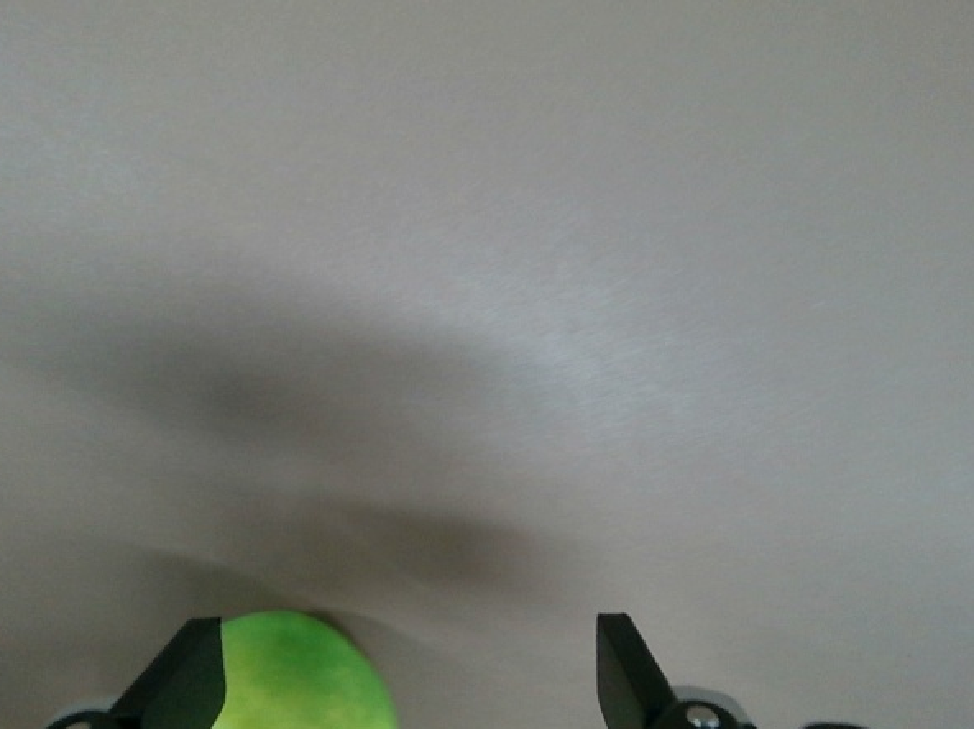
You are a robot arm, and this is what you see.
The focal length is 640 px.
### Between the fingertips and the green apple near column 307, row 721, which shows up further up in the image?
the fingertips

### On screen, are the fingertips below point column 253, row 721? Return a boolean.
false

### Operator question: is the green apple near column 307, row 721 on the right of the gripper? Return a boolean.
false

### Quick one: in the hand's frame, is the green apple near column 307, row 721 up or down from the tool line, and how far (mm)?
down 30 mm

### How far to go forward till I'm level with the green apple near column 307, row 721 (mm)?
6 mm

